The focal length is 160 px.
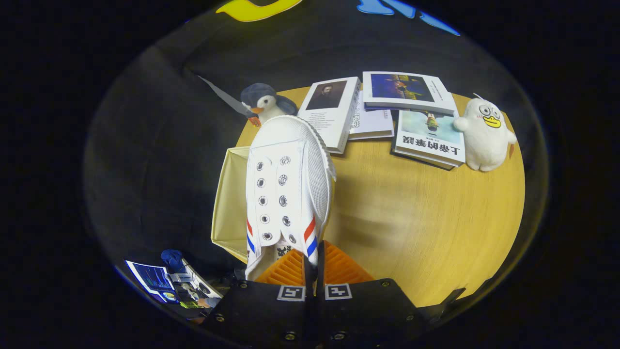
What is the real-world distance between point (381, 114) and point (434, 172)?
0.686 feet

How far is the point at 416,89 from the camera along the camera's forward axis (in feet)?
0.906

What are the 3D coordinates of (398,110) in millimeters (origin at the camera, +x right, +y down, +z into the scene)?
(205, -198, 315)

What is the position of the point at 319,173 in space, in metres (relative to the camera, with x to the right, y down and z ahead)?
(0.003, -0.006, 0.115)

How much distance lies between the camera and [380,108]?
13.17 inches

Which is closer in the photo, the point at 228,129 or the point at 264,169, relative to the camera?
the point at 264,169

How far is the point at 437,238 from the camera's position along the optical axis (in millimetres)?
269

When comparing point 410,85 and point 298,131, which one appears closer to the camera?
point 298,131

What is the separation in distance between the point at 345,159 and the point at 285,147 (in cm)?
31.9

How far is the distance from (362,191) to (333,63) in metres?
0.567

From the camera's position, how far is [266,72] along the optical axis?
57.0 cm

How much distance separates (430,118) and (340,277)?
15.87 inches

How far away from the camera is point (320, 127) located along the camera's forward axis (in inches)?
14.79

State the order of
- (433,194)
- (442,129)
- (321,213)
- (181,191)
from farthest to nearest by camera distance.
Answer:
(181,191) > (433,194) > (442,129) > (321,213)

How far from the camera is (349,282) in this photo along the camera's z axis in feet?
0.242

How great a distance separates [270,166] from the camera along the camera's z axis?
124 millimetres

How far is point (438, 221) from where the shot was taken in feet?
0.919

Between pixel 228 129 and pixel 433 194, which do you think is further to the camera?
pixel 228 129

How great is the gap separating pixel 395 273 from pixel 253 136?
0.740 m

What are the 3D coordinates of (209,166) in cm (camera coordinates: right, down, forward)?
(-67.5, -10.5, 85.9)

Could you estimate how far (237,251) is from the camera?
11.82 inches

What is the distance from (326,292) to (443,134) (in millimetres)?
388

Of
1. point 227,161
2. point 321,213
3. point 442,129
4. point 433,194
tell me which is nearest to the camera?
point 321,213
